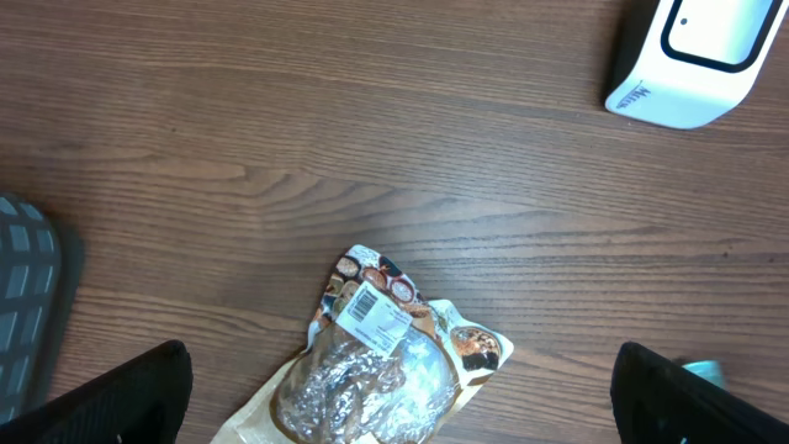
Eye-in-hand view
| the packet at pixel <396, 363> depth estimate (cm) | 31 |
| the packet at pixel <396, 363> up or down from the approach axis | down |
